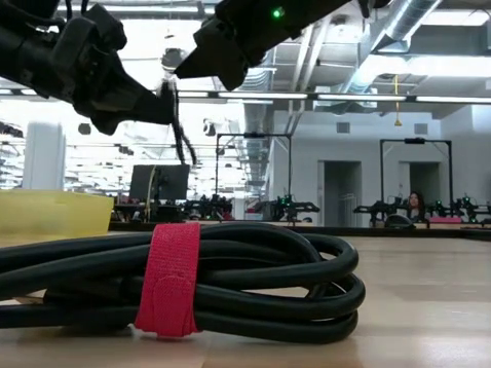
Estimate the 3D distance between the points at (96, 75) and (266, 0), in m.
0.178
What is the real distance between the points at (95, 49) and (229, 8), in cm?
13.9
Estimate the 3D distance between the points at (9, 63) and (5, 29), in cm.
3.4
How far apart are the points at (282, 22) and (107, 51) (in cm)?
21.5
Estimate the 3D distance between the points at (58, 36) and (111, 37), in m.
0.106
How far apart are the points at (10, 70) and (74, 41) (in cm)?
11.2
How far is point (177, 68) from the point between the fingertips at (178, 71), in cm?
0.8
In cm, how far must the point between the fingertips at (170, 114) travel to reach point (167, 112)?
1.8
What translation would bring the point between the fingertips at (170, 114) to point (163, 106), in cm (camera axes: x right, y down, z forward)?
-0.2, -0.5, -2.0
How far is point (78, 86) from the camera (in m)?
0.302
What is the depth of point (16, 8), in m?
0.345
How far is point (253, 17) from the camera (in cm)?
31.5
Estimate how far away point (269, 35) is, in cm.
32.5
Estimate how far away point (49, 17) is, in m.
0.367
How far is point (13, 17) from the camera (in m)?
0.360
